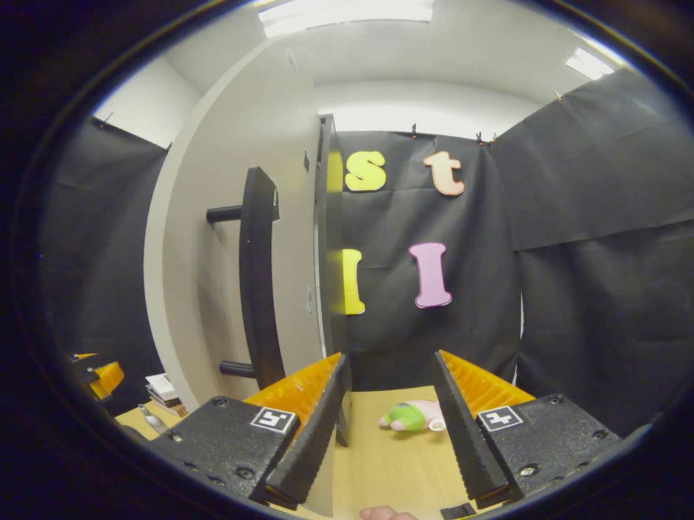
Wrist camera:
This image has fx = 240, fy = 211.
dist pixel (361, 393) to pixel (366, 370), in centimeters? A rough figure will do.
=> 14
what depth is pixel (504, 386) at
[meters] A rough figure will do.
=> 0.08
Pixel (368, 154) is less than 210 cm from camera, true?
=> yes
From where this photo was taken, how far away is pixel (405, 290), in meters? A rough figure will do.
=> 0.92
